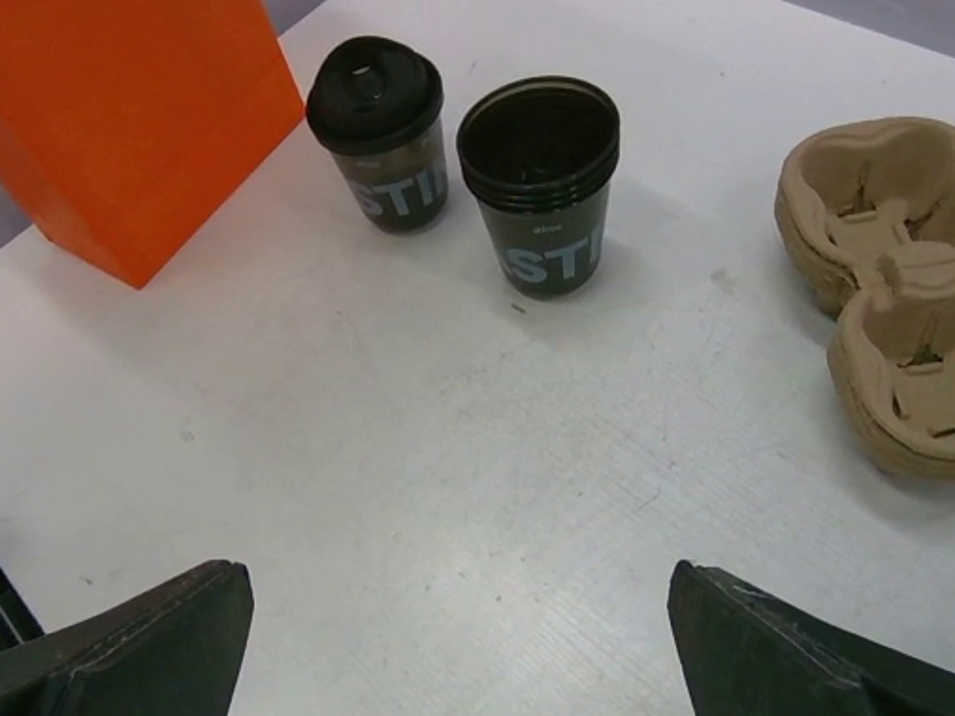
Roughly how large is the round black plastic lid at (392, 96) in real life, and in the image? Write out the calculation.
True size ≈ 8.3 cm
Endpoints: (309, 96), (441, 96)
Size in pixels = 441 − 309 = 132 px
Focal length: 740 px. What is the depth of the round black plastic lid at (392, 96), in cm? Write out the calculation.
Depth = focal length × true size / size in pixels = 740 × 8.3 / 132 = 46.5 cm
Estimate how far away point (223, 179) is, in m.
0.577
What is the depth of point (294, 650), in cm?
40.5
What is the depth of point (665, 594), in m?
0.383
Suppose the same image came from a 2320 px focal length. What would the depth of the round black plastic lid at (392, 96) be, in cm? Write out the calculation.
Depth = focal length × true size / size in pixels = 2320 × 8.3 / 132 = 145.9 cm
